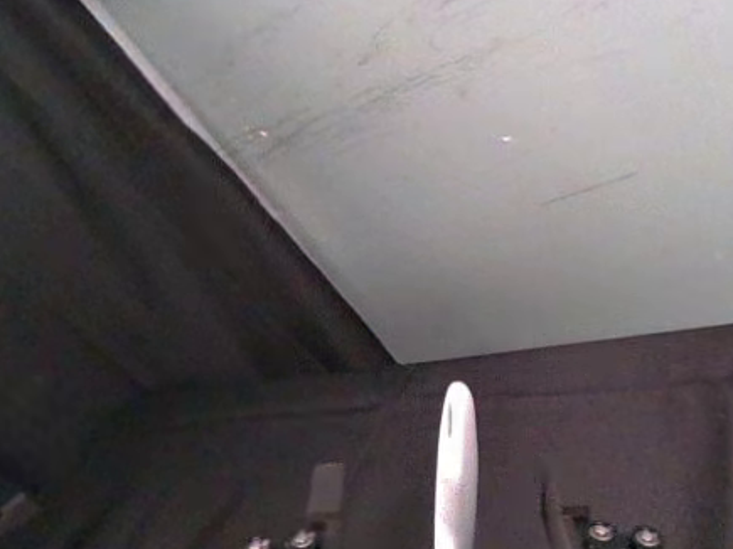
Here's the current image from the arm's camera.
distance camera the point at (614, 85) 62.8 centimetres
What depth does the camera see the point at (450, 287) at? 94.5 centimetres
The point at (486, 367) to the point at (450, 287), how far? 46.6 centimetres
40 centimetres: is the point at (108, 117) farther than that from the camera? yes
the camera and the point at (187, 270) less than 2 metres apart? yes
